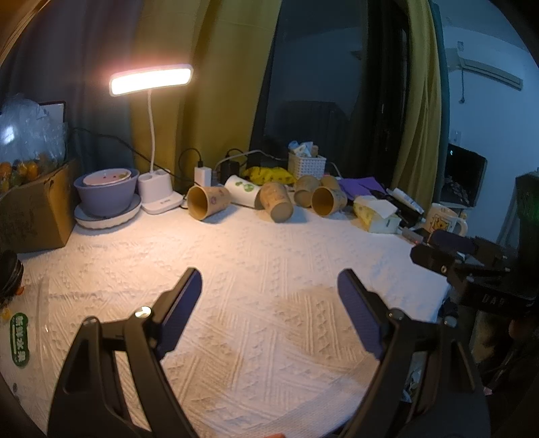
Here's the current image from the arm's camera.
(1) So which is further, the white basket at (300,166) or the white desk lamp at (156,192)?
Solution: The white basket
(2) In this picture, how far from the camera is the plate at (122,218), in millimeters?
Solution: About 342mm
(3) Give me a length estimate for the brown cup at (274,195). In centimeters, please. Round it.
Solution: About 10cm
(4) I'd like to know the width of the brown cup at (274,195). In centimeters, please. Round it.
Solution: About 6cm
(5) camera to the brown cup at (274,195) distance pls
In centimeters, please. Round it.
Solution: About 45cm
